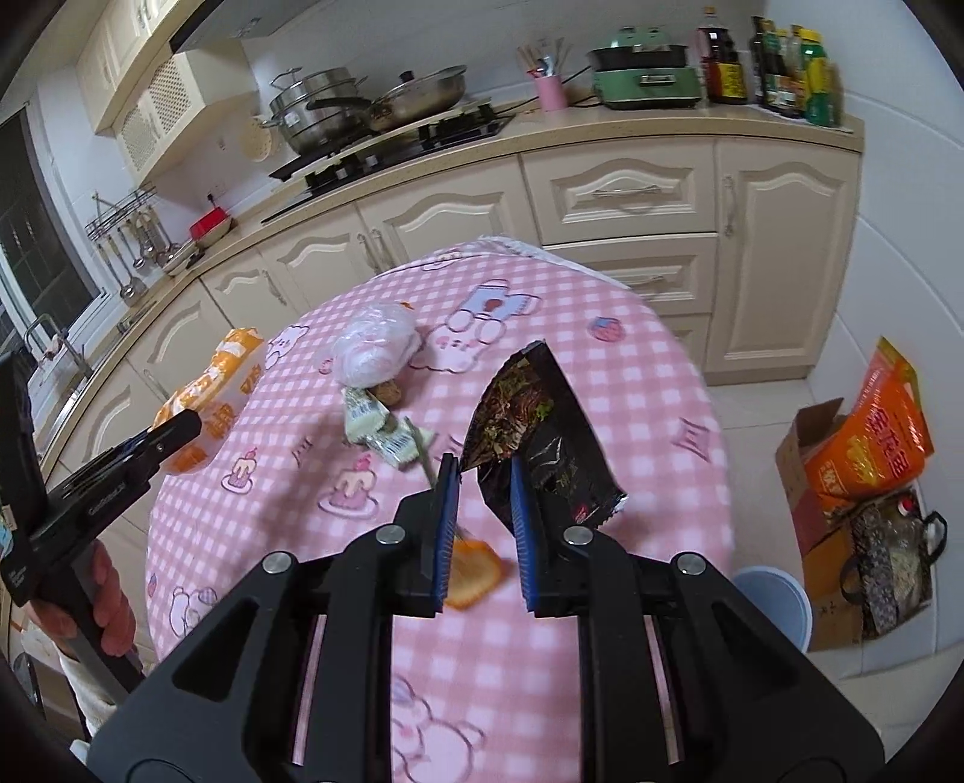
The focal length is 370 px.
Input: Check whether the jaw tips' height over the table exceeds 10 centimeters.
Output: No.
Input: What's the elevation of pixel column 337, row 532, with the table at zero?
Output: Approx. 0.0 centimeters.
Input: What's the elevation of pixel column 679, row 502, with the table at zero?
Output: Approx. 0.0 centimeters.
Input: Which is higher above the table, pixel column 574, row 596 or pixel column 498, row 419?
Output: Pixel column 574, row 596.
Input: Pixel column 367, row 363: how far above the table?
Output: Approx. 4.3 centimeters.
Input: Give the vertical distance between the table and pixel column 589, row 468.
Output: Approx. 6.7 centimeters.
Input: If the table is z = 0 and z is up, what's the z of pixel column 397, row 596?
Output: Approx. 12.2 centimeters.
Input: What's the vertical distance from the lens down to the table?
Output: Approx. 19.3 centimeters.
